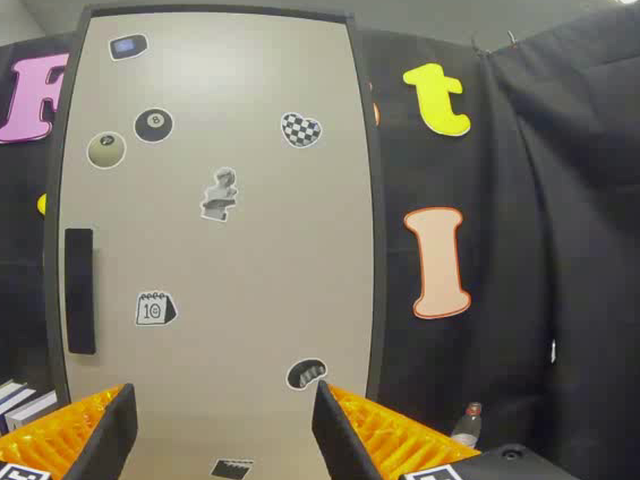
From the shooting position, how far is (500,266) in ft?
3.02

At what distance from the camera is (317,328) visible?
1.315ft

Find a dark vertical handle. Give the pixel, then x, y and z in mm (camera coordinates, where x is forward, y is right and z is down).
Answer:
[79, 290], at (303, -230, 57)

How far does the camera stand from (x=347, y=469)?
0.323 feet

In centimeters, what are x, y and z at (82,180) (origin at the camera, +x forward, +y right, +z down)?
(33.5, -25.1, -7.6)

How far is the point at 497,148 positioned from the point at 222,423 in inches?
38.88

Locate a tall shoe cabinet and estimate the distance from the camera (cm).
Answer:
[227, 275], 37.5 cm

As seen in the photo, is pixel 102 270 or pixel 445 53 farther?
pixel 445 53

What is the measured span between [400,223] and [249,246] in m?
0.59

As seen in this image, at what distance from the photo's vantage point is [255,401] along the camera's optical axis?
0.38m

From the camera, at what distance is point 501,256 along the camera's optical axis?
922mm

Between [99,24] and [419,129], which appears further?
[419,129]

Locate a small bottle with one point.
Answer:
(468, 423)

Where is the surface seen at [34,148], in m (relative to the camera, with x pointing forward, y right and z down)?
(0.687, -0.682, -0.269)

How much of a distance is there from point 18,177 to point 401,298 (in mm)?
1012

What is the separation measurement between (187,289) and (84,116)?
0.852 ft

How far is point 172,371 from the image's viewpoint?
0.35 m

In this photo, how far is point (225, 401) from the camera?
0.37 metres

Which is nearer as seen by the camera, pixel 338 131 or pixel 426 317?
pixel 338 131

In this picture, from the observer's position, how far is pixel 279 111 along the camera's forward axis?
40.2 centimetres
